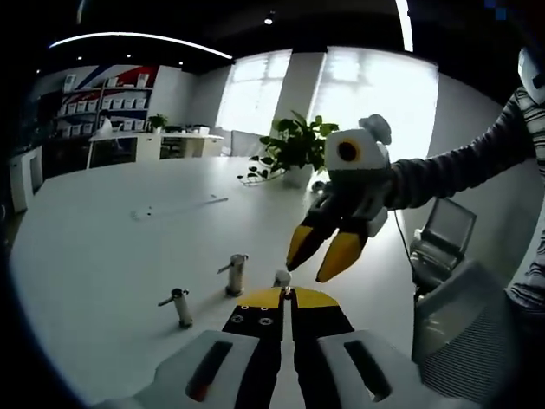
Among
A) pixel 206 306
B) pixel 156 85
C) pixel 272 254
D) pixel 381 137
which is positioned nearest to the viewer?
pixel 381 137

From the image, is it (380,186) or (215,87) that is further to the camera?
(215,87)

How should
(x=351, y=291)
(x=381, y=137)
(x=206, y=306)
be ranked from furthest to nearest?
(x=351, y=291) > (x=206, y=306) > (x=381, y=137)

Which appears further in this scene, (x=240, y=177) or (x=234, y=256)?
(x=240, y=177)

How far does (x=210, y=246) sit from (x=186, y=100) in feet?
18.520

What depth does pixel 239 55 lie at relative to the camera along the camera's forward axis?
322.6 centimetres

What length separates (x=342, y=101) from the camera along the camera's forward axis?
2222 mm

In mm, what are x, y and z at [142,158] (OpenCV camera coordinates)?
(-1914, -683, 2135)

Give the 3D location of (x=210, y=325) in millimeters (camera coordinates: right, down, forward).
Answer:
(-79, 149, 183)

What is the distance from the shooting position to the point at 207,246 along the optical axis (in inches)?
13.02

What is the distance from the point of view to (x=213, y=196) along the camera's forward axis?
0.567 meters

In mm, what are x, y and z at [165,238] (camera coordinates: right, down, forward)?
(-214, 66, 315)

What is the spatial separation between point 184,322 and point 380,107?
2.765 metres

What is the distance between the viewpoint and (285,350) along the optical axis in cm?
16.9

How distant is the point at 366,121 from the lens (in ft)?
0.610

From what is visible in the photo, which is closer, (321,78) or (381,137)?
(381,137)

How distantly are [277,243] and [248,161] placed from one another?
0.976 m

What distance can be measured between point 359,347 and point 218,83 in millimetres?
5093

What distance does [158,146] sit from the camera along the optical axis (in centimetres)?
228.3

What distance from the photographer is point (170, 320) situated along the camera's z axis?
169 millimetres

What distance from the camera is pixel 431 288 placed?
69.5 centimetres

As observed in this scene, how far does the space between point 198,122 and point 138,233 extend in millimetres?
4999

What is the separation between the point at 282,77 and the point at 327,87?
0.973 metres
